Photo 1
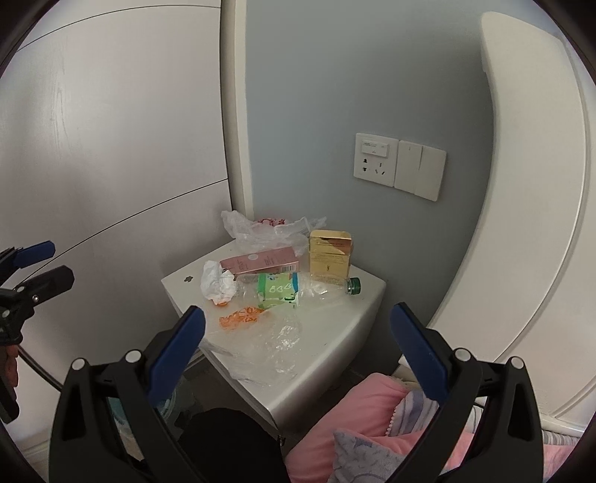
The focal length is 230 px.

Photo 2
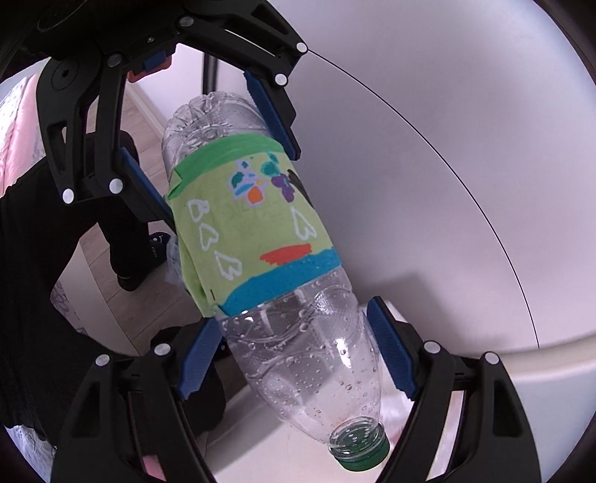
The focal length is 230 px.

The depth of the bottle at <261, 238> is 0.090 m.
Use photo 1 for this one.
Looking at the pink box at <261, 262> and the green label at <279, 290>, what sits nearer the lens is the green label.
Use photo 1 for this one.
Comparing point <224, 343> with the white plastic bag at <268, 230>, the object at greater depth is the white plastic bag at <268, 230>.
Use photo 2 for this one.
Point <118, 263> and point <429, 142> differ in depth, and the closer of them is point <429, 142>.
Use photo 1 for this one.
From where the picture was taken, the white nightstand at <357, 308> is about 0.407 m away.
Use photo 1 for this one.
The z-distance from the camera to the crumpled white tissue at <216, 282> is 0.422 m.
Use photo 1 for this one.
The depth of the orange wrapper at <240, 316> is 0.378 m.
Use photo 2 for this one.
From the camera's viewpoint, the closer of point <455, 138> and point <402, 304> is point <455, 138>.
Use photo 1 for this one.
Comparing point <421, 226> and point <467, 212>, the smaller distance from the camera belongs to point <467, 212>.
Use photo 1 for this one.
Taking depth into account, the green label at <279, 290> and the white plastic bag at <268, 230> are 0.158 m apart.
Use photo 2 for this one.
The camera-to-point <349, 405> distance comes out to 0.106 m.
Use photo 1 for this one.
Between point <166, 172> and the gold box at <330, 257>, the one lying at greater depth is point <166, 172>.
